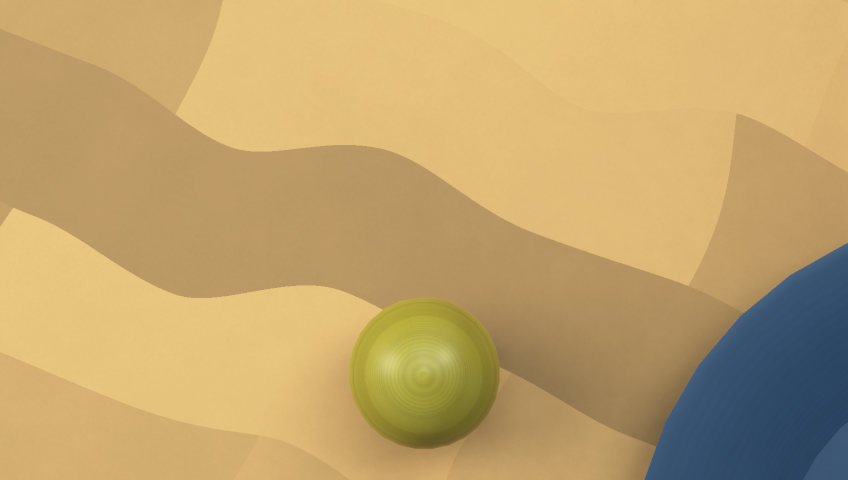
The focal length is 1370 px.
**Question:** Tell me the width of the ball seen at column 424, row 373 in the real world. I need it in m. Digits only.
**Answer:** 0.035

**Question:** Camera distance of the ball seen at column 424, row 373 in m? Digits only.
**Answer:** 0.309

